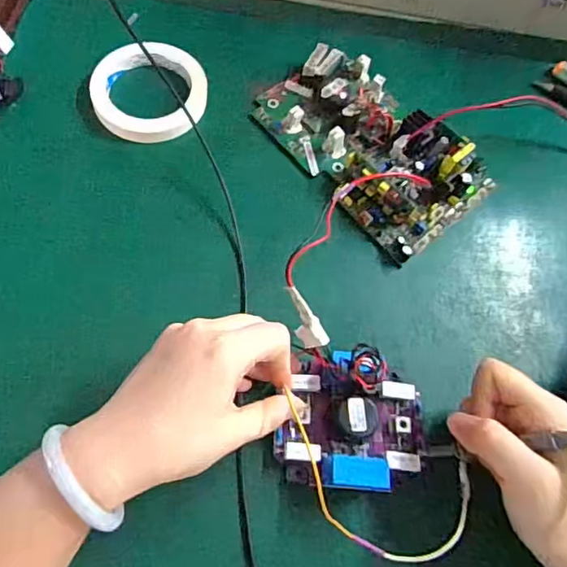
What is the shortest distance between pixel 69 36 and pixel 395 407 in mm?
457

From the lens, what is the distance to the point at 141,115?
44.4 centimetres

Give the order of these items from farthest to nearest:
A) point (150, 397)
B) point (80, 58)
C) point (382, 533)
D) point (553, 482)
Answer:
point (80, 58) > point (382, 533) > point (553, 482) > point (150, 397)

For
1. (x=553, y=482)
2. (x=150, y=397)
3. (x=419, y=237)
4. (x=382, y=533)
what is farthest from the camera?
(x=419, y=237)

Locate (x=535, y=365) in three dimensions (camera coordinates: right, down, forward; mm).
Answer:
(185, 58, 434)

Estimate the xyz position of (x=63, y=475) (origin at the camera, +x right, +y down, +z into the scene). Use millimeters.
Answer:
(-110, 94, 269)

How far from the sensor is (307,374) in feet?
1.28

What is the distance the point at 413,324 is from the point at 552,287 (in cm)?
12.1

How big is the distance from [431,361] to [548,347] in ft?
0.30

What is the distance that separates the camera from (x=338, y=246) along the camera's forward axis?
45.0 cm

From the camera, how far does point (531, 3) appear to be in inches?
19.53

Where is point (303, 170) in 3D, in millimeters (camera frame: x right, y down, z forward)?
(16, -100, 462)

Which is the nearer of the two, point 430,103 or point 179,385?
point 179,385

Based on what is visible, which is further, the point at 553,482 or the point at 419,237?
the point at 419,237

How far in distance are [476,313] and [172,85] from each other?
320mm

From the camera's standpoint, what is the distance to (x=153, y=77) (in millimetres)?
458

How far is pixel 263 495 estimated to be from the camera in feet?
1.21

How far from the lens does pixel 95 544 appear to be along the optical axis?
13.87 inches

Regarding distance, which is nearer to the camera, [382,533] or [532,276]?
[382,533]

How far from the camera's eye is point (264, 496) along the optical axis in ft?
1.21

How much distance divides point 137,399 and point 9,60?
1.216 feet

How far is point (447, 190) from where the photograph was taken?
452 mm

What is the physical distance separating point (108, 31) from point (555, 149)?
0.45 metres
